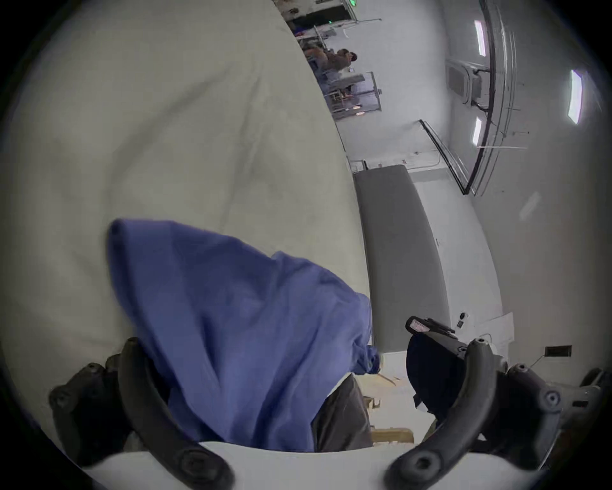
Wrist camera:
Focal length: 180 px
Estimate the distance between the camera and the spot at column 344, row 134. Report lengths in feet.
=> Roughly 21.7 feet.
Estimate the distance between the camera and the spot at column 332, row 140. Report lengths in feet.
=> Roughly 2.6 feet.
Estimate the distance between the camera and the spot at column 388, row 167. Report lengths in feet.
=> Roughly 4.7 feet.
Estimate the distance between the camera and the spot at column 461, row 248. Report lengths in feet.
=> Roughly 17.4 feet.
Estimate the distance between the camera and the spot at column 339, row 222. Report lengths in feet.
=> Roughly 1.8 feet.
